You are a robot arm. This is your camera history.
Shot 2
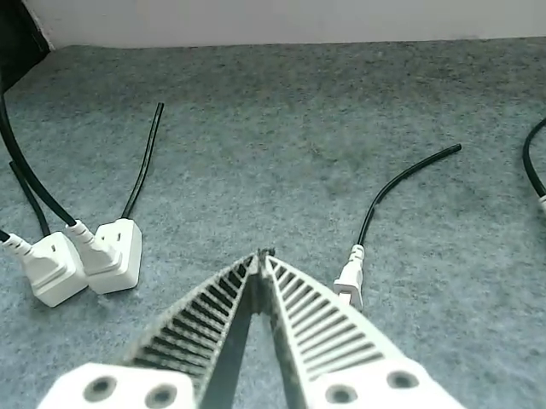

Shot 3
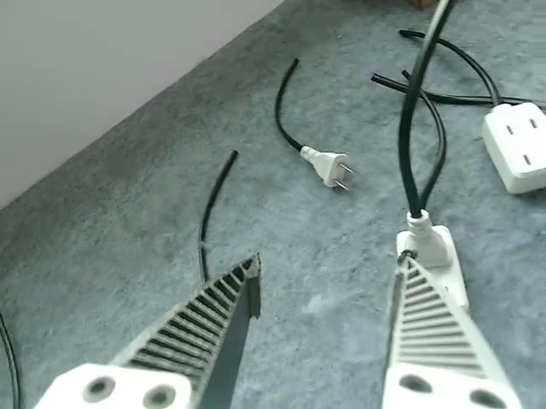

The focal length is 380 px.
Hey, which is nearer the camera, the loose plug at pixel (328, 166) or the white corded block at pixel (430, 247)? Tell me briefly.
Closer: the white corded block
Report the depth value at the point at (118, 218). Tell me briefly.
Roughly 361 millimeters.
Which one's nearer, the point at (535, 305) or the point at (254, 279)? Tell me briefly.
I'd say the point at (254, 279).
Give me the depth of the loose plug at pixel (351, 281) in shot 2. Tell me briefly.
Depth: 215 millimeters.
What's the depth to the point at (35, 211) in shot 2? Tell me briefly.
319 millimeters.
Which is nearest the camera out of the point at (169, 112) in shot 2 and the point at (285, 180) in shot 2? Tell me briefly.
the point at (285, 180) in shot 2
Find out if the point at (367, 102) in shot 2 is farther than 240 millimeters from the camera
Yes.
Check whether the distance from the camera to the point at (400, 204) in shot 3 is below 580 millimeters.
Yes.
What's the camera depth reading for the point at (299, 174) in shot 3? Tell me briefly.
Close to 292 millimeters.
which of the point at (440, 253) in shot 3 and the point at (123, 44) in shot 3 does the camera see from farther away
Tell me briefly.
My answer is the point at (123, 44) in shot 3.
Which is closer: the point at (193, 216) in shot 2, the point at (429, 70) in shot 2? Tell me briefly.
the point at (193, 216) in shot 2
